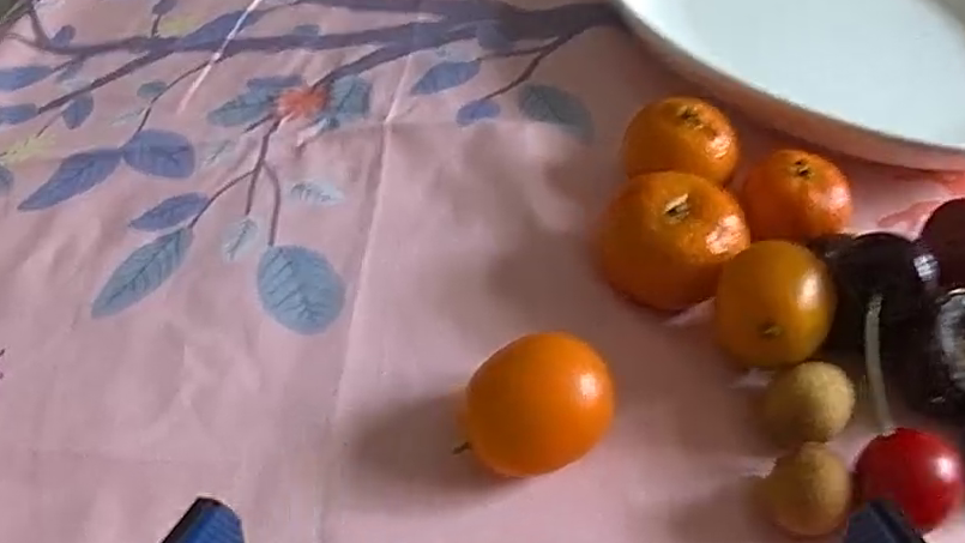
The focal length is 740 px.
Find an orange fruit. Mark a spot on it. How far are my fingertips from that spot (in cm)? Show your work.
Where the fingertips would meet: at (538, 484), depth ≈ 13.1 cm
Orange fruit: at (536, 410), depth ≈ 17.9 cm
Forward = object depth − fingertip depth = 17.9 − 13.1 = 4.8 cm
Right of the fingertips ≈ -0.1 cm
Down from the fingertips ≈ -0.6 cm
Straight-line distance = √(forward² + right² + down²) = √(4.8² + (-0.1)² + (-0.6)²) = 4.8 cm
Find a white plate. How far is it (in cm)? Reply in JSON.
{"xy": [849, 26], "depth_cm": 34.2}
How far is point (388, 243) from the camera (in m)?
0.249
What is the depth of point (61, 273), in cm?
24.1
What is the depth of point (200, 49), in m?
0.342
